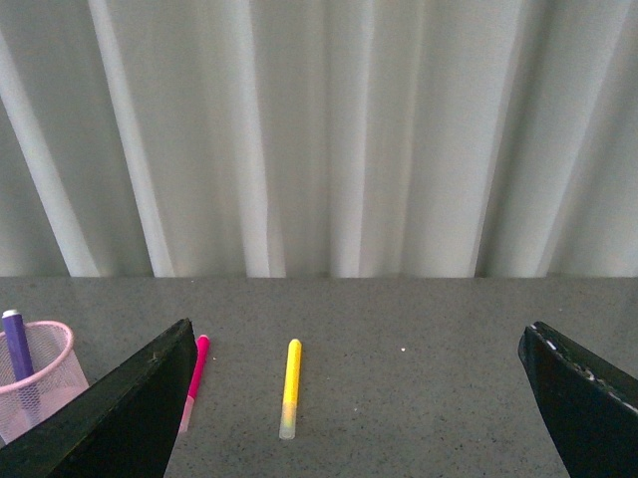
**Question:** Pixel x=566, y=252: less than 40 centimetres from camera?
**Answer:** No.

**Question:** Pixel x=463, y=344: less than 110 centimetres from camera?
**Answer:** Yes.

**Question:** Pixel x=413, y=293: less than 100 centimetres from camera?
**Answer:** Yes.

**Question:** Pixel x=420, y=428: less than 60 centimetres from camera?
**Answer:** Yes.

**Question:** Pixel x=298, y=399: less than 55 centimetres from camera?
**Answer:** Yes.

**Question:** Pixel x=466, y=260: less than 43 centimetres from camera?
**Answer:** No.

